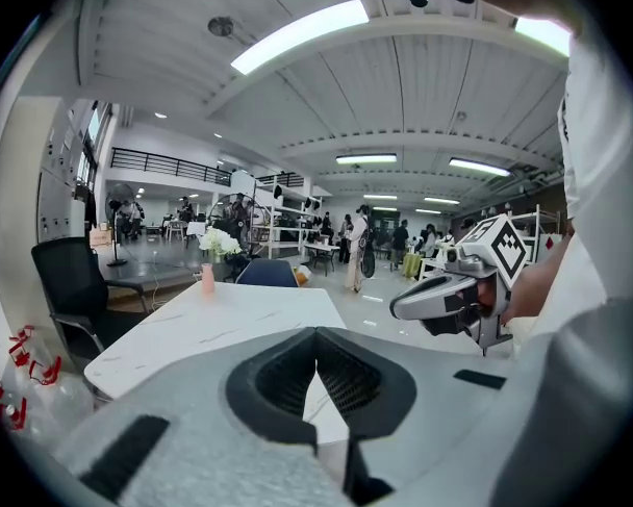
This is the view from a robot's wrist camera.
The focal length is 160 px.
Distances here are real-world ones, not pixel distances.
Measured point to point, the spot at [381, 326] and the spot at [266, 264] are 1.64 m apart.
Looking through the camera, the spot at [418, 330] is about 1.73 m away.
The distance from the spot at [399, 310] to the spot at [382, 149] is 3.72 m.
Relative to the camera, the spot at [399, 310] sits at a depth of 0.17 m.
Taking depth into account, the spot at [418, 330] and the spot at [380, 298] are 0.97 m apart.
